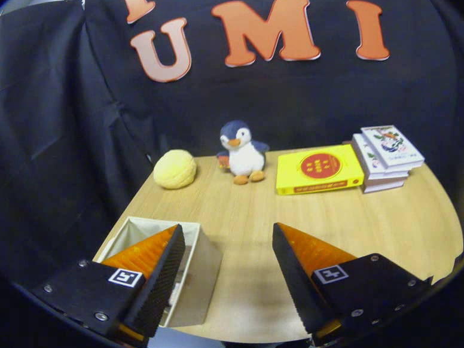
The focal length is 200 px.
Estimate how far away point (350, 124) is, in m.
0.678
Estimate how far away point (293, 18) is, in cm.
48.7
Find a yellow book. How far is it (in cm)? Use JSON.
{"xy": [322, 169], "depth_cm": 52.9}
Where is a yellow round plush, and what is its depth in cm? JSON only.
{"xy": [176, 165], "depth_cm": 64.9}
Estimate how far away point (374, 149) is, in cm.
50.2
